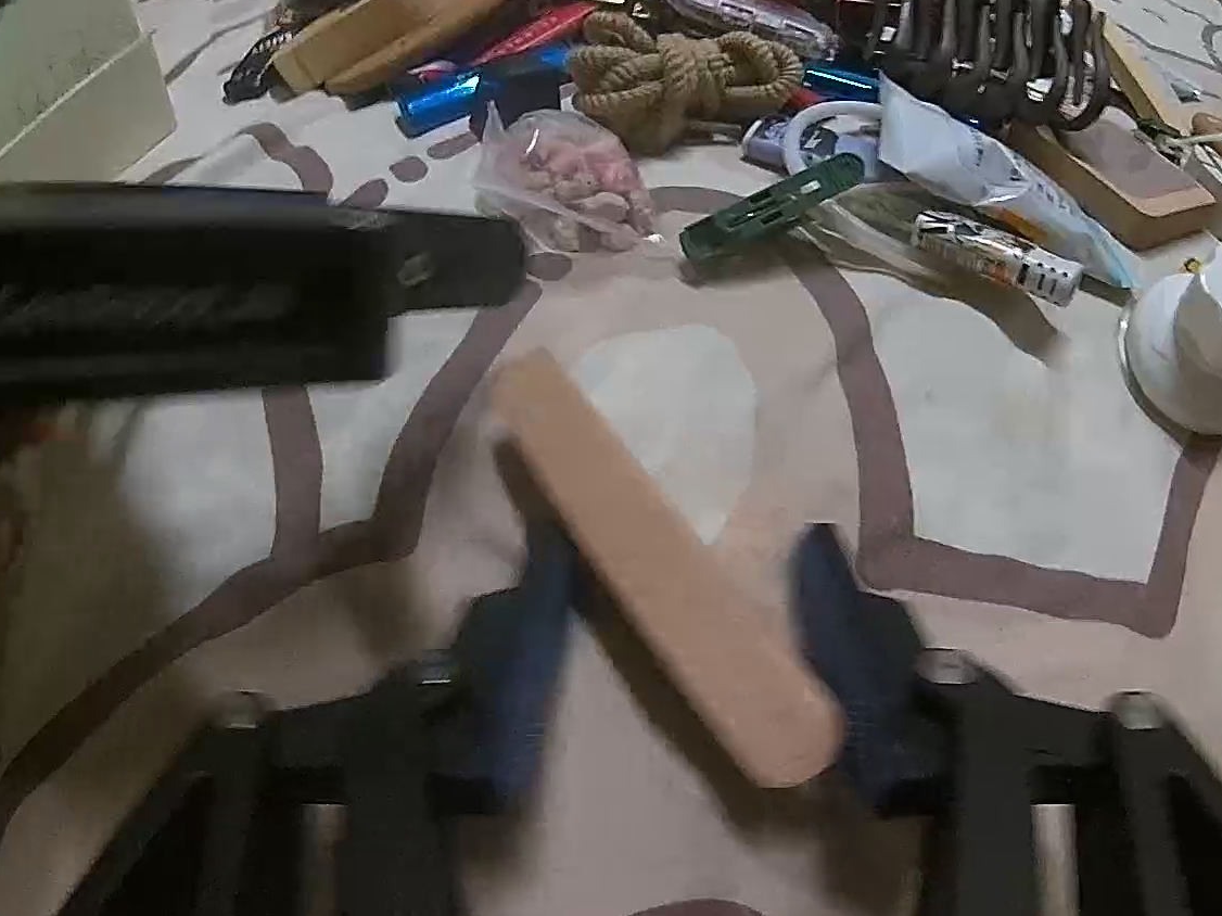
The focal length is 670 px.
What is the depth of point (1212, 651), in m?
0.103
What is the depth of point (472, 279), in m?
0.118
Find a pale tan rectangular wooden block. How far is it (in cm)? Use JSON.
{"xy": [661, 570], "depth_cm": 10.4}
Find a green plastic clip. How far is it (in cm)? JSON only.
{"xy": [769, 217], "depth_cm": 17.2}
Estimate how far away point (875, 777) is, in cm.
7.0
